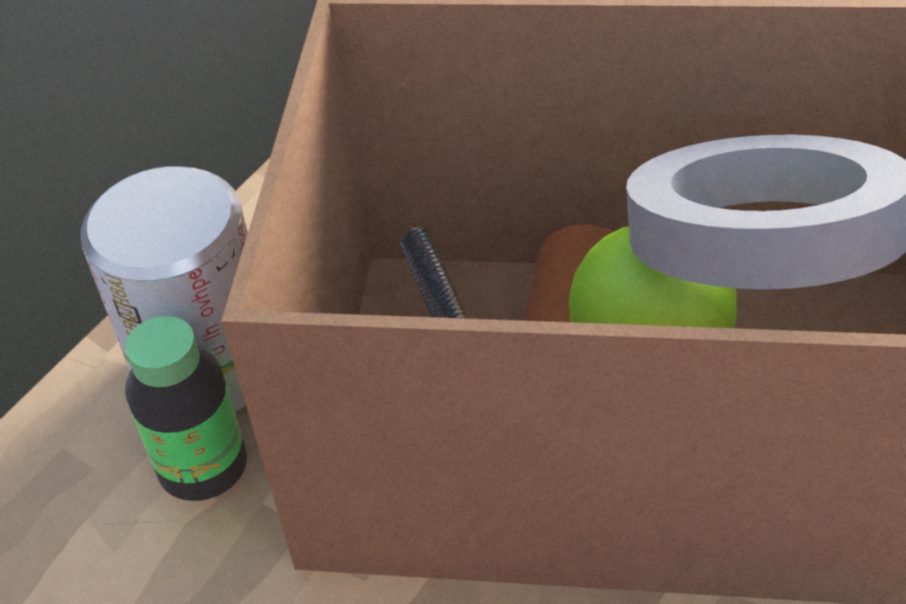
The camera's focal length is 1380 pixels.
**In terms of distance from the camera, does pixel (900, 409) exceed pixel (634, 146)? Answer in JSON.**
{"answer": false}

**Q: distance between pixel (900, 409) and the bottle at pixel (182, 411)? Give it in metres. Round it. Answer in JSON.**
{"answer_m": 0.30}

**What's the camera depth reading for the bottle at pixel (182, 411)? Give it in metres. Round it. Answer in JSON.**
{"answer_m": 0.61}

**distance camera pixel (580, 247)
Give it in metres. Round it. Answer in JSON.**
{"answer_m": 0.66}

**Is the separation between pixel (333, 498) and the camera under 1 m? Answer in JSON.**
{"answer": true}

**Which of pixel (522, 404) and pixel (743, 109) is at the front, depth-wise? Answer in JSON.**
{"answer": "pixel (522, 404)"}

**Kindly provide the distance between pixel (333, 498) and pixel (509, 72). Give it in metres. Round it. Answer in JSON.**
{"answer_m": 0.22}

